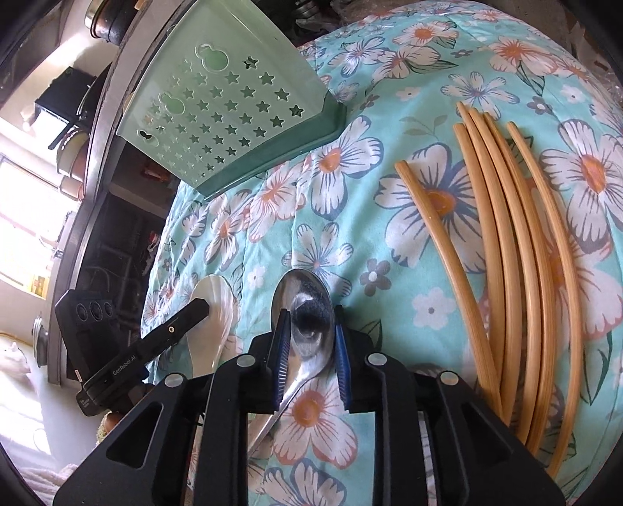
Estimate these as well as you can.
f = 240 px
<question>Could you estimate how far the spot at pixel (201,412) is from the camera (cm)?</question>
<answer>Somewhere near 6.4 centimeters.</answer>
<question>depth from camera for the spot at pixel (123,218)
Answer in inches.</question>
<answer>46.2 inches, roughly.</answer>
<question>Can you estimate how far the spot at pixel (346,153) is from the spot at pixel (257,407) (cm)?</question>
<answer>Looks like 13.9 centimeters.</answer>
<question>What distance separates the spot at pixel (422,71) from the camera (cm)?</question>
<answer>That's 11.9 centimeters.</answer>
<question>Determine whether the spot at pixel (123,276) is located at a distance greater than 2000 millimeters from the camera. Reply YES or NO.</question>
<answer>NO</answer>
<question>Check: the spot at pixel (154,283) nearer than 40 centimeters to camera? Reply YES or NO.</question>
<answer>YES</answer>
